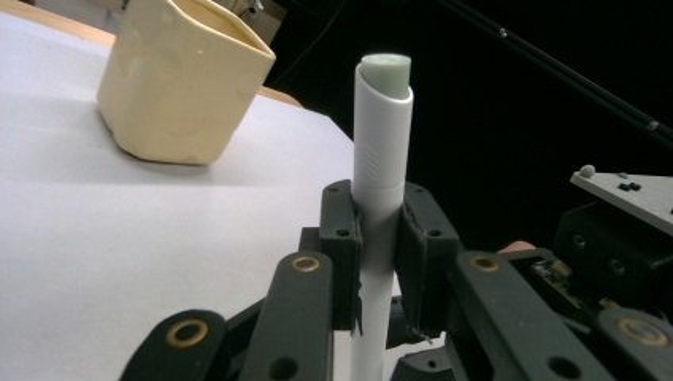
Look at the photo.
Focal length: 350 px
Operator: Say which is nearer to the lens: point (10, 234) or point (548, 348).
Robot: point (548, 348)
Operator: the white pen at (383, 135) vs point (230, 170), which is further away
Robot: point (230, 170)
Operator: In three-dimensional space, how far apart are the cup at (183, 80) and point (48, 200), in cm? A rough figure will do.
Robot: 10
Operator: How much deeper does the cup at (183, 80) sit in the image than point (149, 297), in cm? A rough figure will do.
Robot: 4
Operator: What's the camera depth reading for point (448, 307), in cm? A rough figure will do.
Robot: 8
